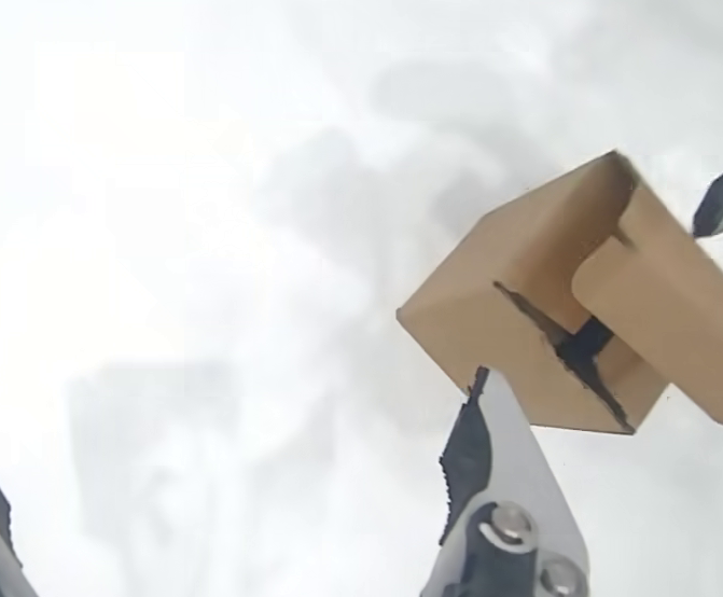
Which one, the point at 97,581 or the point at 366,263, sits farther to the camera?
the point at 366,263

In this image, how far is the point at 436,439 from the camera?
0.920 feet

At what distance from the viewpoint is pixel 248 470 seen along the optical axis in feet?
0.779

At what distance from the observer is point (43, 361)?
20.7 cm

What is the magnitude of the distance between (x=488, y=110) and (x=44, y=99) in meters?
0.240

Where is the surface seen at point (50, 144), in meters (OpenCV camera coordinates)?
(-0.145, -0.075, 0.224)

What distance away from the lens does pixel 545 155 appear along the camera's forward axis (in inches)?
13.29

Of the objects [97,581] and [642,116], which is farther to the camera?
[642,116]

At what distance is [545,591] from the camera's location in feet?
0.267

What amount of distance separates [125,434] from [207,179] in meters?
0.131

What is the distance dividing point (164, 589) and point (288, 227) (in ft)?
0.609

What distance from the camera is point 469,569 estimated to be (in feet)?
0.243

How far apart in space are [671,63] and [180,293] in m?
0.352

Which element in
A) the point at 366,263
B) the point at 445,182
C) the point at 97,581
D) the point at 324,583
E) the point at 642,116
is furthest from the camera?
the point at 642,116

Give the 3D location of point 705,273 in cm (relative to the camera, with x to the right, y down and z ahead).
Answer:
(10.8, -0.7, 19.3)

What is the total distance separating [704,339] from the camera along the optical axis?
18.4 cm

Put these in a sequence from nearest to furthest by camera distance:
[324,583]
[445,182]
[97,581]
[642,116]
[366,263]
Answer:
1. [97,581]
2. [324,583]
3. [366,263]
4. [445,182]
5. [642,116]

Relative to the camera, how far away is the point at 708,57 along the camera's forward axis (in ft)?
1.328

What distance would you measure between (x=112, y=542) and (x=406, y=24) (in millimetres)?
315

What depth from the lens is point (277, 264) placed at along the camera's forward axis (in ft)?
0.856

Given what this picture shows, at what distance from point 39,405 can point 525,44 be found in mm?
338

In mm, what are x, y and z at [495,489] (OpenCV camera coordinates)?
(23, 33, 93)
